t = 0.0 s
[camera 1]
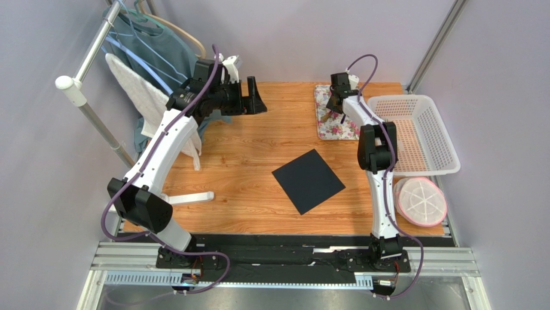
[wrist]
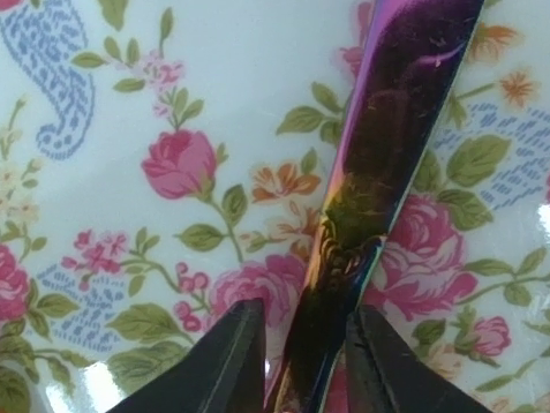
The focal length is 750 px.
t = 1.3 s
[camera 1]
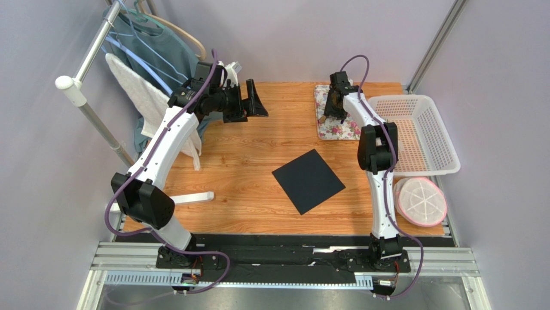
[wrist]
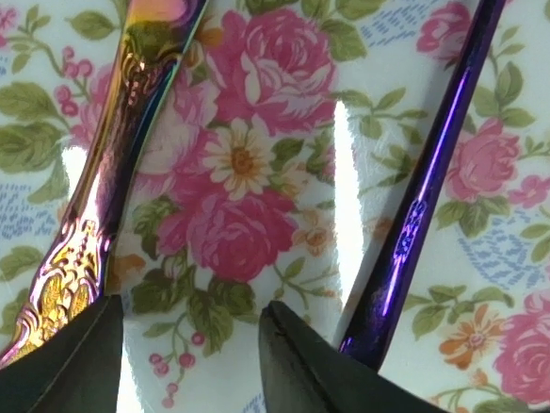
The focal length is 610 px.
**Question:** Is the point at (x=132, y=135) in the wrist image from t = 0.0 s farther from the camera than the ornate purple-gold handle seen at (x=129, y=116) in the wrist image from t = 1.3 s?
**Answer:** Yes.

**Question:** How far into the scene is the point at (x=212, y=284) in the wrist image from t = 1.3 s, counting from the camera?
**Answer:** 152 millimetres.

